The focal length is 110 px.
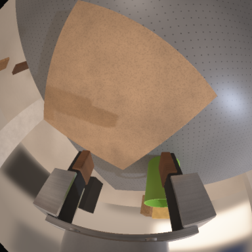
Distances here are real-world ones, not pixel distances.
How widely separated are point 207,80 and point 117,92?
0.136m

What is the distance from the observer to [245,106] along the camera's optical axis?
4.71 inches

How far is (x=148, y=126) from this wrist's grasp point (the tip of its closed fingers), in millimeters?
55

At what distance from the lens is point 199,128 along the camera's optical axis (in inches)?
6.94

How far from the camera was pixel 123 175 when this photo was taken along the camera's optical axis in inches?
13.28

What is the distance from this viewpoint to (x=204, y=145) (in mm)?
197

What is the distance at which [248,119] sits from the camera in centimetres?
12.9

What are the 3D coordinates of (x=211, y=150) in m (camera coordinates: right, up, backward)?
(0.199, -0.059, -0.201)

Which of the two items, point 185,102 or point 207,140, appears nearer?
point 185,102

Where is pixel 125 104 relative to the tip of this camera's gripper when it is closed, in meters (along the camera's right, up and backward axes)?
(0.000, 0.060, -0.020)

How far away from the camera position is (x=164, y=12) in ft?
0.274

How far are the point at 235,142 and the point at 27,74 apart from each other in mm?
2101

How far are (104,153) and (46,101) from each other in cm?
13.8

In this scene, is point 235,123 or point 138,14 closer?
point 138,14

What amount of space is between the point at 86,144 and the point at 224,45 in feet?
0.923

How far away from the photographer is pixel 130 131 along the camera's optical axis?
14.9 centimetres

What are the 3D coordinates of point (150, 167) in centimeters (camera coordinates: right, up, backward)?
(5.6, -9.6, -23.7)

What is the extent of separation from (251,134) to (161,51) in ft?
0.982

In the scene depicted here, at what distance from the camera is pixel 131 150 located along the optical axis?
173 millimetres

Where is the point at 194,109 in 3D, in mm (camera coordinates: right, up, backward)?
(79, 19, -109)

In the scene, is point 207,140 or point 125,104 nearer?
point 125,104

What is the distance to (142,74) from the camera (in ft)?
0.333

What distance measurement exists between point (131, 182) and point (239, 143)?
0.360 meters
